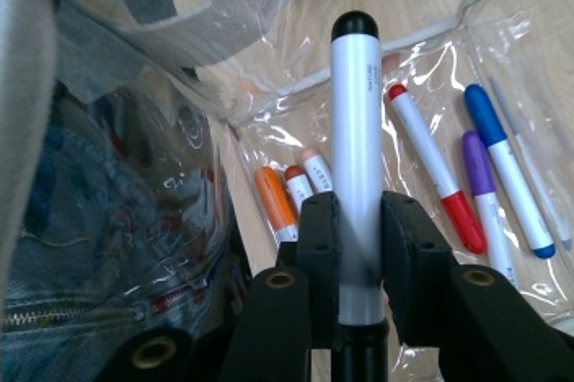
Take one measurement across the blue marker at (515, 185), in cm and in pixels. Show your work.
Real span ≈ 13.3 cm
Edges: (470, 85), (547, 256)
Span in the image = √((547 - 470)² + (256 - 85)²) = 188 px
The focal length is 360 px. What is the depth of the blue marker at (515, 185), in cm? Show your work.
Depth = focal length × real span / span in the image = 360 × 13.3 / 188 = 25.5 cm
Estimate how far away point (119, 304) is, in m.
0.256
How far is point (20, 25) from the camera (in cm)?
6.6
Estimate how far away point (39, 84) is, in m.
0.071
